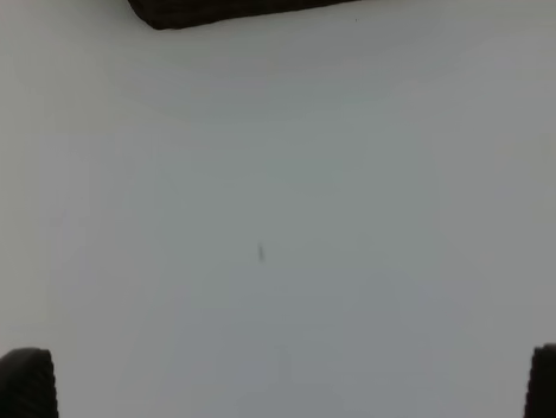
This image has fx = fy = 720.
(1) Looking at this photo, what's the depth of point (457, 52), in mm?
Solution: The depth is 510 mm.
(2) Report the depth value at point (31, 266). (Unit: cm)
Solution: Estimated at 40.1 cm.
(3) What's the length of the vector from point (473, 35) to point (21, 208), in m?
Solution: Estimated: 0.332 m.
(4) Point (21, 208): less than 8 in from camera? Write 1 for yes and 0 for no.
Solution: 0
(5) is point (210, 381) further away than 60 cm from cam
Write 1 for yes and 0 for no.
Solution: 0
